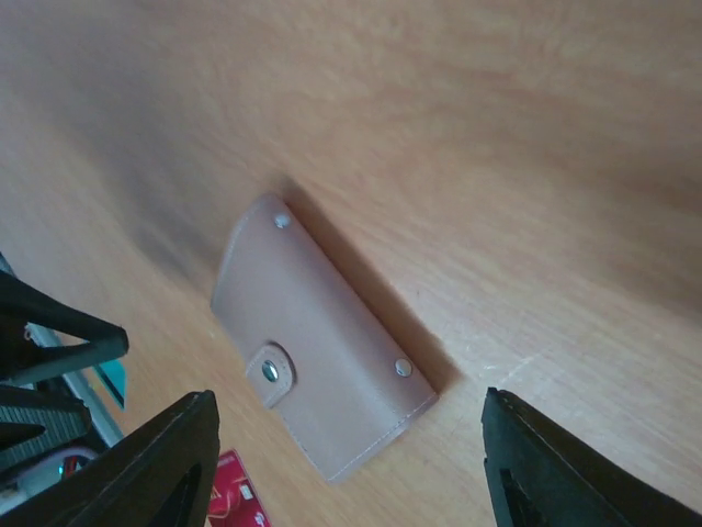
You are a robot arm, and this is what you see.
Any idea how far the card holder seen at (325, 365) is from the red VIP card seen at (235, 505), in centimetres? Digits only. 18
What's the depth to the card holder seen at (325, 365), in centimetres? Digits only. 16
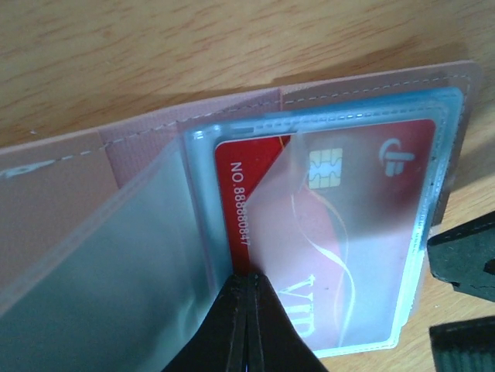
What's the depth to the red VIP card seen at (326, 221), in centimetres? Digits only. 8
